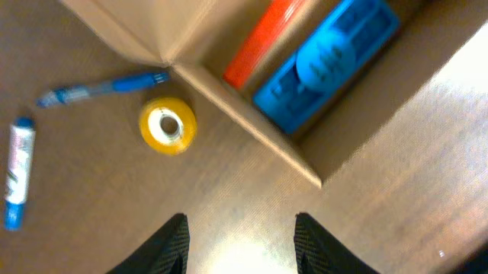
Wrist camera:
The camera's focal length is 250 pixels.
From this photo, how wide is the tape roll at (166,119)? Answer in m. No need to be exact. I'd say 0.06 m.
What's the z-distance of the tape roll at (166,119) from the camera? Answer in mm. Somewhere near 267 mm.
